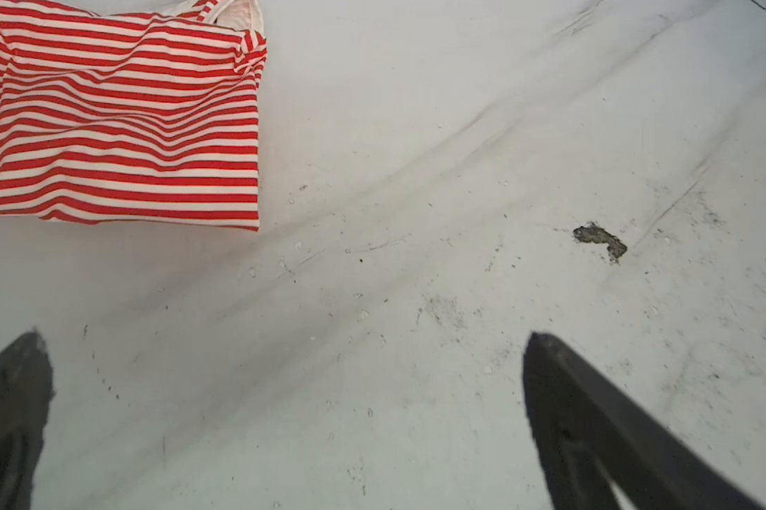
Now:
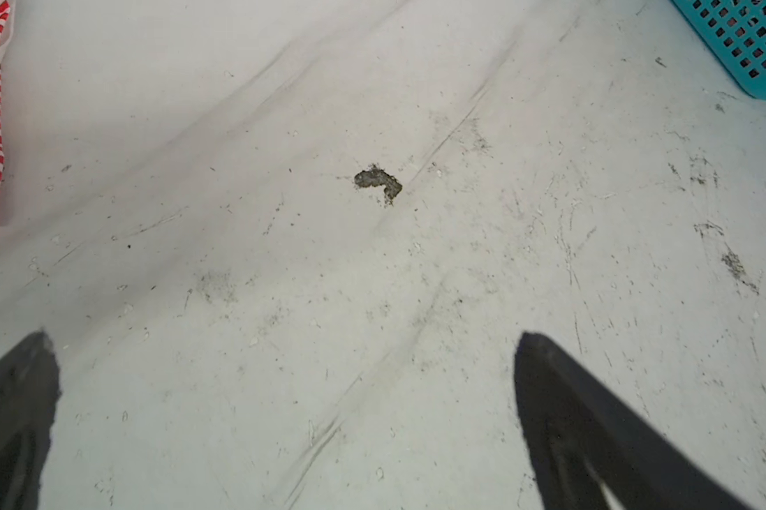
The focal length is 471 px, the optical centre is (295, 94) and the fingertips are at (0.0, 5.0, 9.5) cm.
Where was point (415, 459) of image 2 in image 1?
out of view
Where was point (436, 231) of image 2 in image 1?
[673, 298]
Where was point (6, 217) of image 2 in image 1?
[262, 218]
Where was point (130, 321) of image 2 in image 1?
[367, 326]
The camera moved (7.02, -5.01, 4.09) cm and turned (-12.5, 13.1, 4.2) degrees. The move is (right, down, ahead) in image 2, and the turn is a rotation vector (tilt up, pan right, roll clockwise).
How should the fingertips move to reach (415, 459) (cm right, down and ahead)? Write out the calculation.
Match in image 1: out of view, so can't triangulate
Depth ≈ 23.6 cm
Right of the camera ≈ 6.0 cm
Down from the camera ≈ 17.2 cm
Offset = (right, down, depth) − fingertips = (6.0, 17.2, 23.6) − (0.0, 5.0, 9.5) = (6.0, 12.2, 14.1) cm
Would closing now pinch that exact spot? no
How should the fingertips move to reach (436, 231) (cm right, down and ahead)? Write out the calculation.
Match in image 1: (673, 298)
Lens distortion: small
Corrected for the turn = (673, 298) rotated by (12.5, -13.1, -4.2) degrees = (514, 147)
Disparity in y = 147 − 231 = -84 px
Pixels from centre = 147 − 94 = 53 px
Depth = (focal length × move down − pixels from centre × move ahead) ÷ disparity = (471 × (-5.01) − 53 × 4.09) ÷ (-84) = (-2359.71 − 216.77) ÷ (-84) = -2576.48 ÷ (-84) = 30.7 cm
Right of the camera ≈ 9.2 cm
Down from the camera ≈ 8.4 cm
Offset = (right, down, depth) − fingertips = (9.2, 8.4, 30.7) − (0.0, 5.0, 9.5) = (9.2, 3.4, 21.2) cm
Would closing now pinch that exact spot? no
